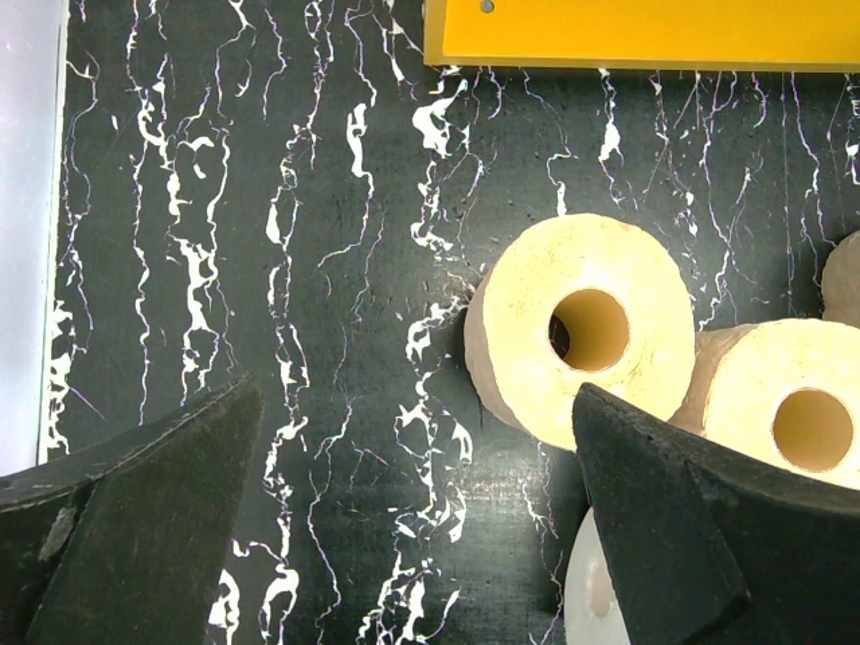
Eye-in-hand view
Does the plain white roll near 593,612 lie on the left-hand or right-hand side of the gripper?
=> Right
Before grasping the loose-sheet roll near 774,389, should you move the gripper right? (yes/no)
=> Yes
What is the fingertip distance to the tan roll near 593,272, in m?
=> About 0.141 metres
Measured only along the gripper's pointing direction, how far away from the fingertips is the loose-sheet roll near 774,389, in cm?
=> About 5.8 centimetres
